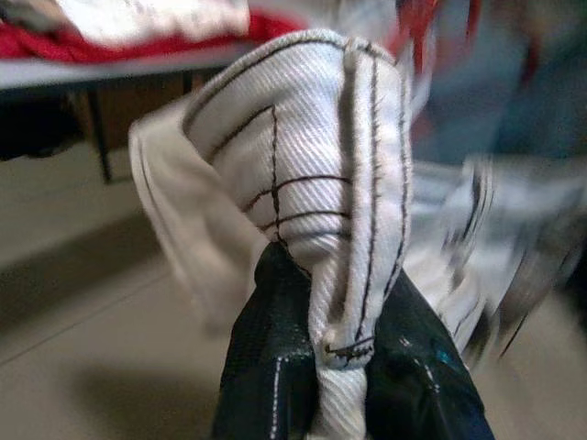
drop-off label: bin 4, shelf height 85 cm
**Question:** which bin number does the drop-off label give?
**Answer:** bin 4

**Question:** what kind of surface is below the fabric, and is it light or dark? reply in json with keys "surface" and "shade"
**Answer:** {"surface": "floor", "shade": "light"}

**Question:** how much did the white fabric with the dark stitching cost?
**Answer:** i can't tell its price from a photo.

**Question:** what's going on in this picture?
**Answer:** a black gripper is holding up a piece of white fabric with dark stitching, with a table holding more cloth and some blurry red and blue shapes behind it.

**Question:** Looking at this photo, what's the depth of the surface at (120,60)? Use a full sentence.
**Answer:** Looking through the camera, the surface at (120,60) is about 45.7 centimeters away.

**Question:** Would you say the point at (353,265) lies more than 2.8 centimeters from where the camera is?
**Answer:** Yes

